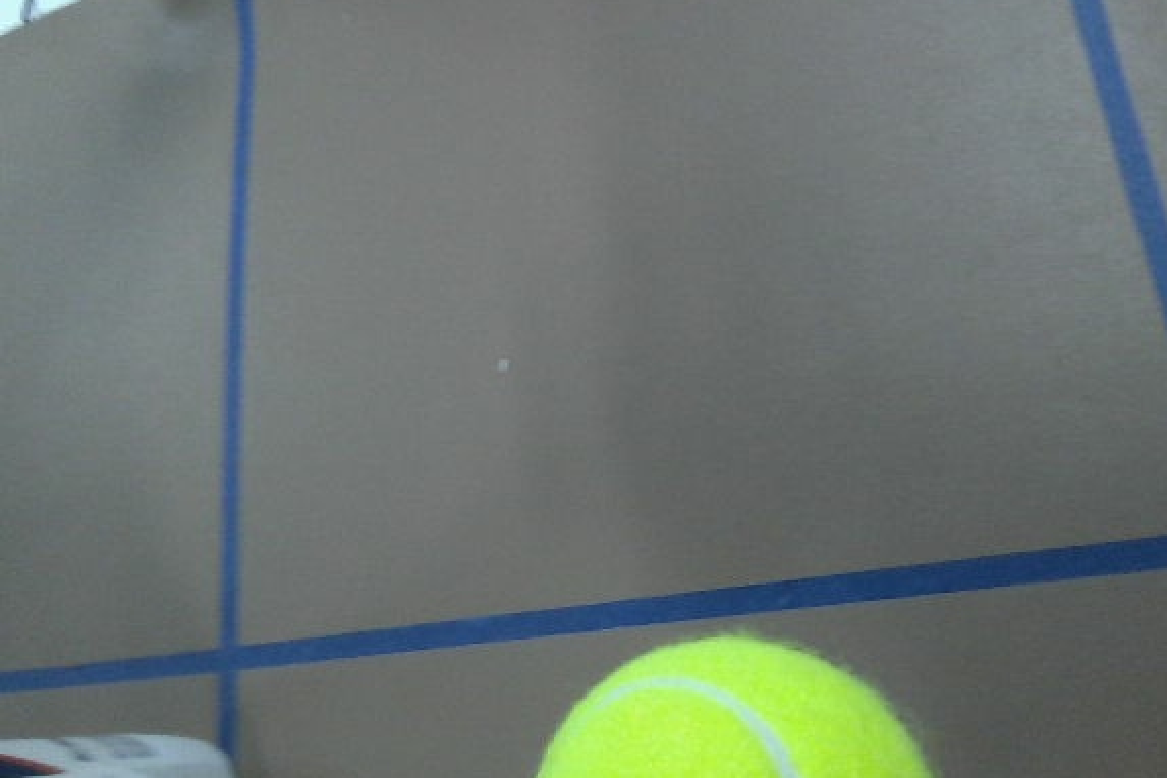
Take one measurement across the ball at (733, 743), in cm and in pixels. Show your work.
True size: about 5.4 cm
Edge pixels: (550, 743), (913, 743)
Size in pixels = 913 - 550 = 363 px
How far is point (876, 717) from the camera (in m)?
0.135
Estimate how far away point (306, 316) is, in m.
0.487
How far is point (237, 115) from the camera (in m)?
0.550
